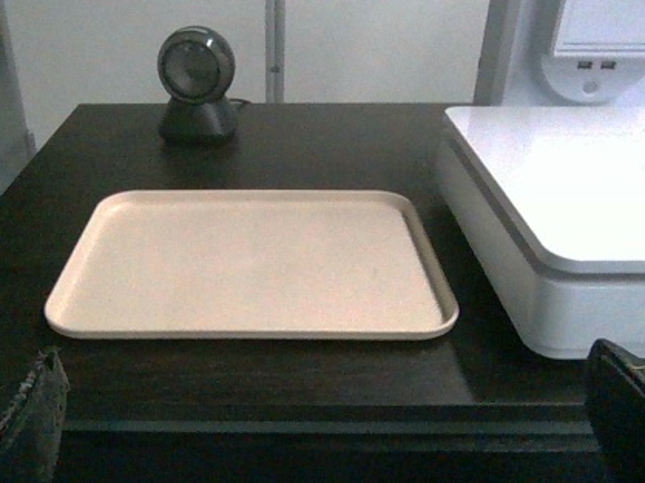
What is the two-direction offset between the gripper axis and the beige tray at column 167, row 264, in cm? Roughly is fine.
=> Shift 9 cm to the left and 22 cm down.
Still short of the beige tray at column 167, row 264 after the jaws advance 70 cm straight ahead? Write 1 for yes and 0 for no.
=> 0
